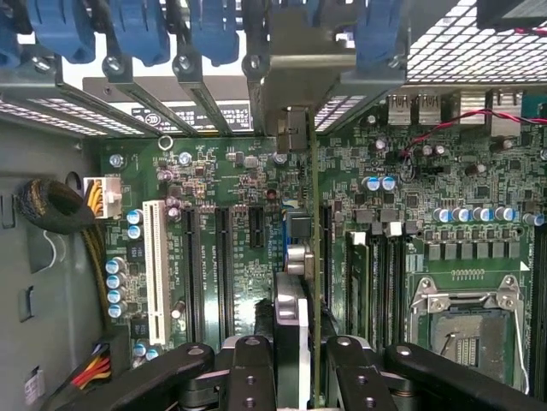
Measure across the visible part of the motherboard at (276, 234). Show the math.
True span ≈ 27.4 cm
Endpoints: (105, 224), (533, 250)
Span in the image = √((533 - 105)² + (250 - 224)²) = 429 px
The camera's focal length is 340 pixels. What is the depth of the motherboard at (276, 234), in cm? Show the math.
Distance = focal length · true span / span in the image = 340 · 27.4 / 429 = 21.7 cm
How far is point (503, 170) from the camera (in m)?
0.213
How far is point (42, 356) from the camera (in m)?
0.160
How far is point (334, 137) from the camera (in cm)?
20.8
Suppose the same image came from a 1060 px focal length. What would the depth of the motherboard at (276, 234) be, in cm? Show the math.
Distance = focal length · true span / span in the image = 1060 · 27.4 / 429 = 67.7 cm
